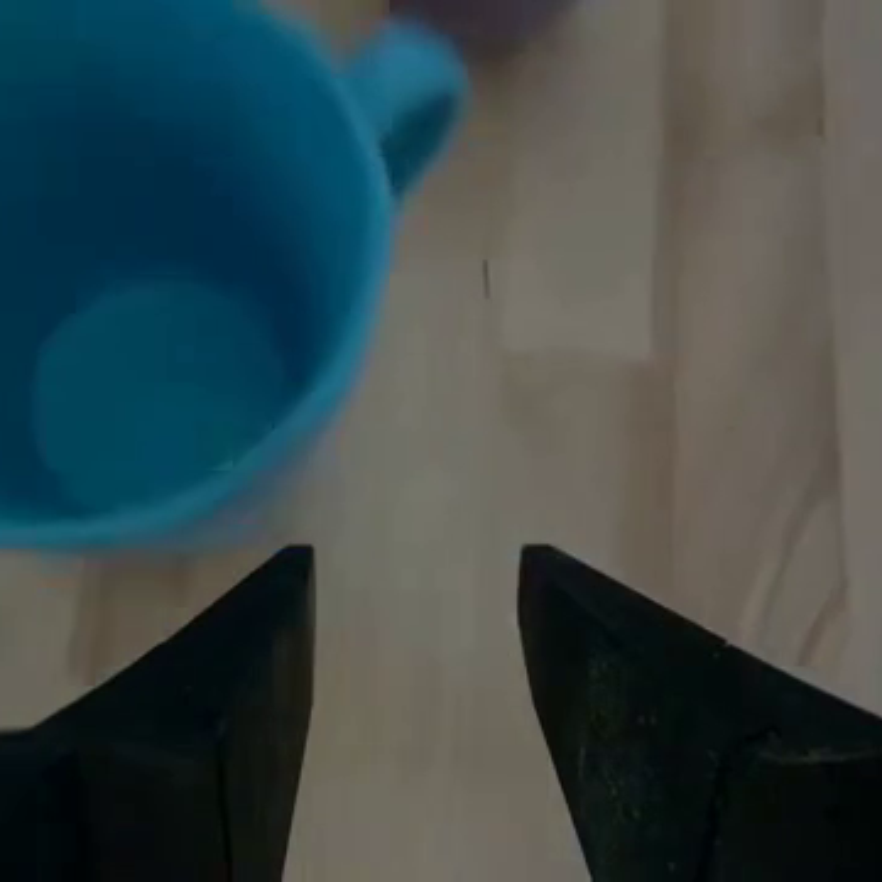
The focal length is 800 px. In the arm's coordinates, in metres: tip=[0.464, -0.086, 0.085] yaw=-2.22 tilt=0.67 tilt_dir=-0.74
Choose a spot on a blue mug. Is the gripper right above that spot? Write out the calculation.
Blue mug: pixel (60, 224)
Spot straight below the gripper: (373, 639)
Offset right in the picture ≈ -0.069 m
Offset up in the picture ≈ 0.078 m
Picture right, in the arm's axes = (cos(yaw), sin(yaw)) = (cos(-2.22), sin(-2.22)) = (-0.605, -0.797)
Picture up, in the arm's axes = (-sin(yaw), cos(yaw)) = (0.797, -0.605)
Move = offset right * picture right + offset up * picture up = -0.069 * (-0.605, -0.797) + 0.078 * (0.797, -0.605) = (0.104, 0.008) m
Target = tip + move = (0.464, -0.086) + (0.104, 0.008) = (0.568, -0.078) m
Length of the move = sqrt(0.104^2 + 0.008^2) = 0.104 m
Lined up (within 0.02 m)? 0.104 >= 0.02, so no
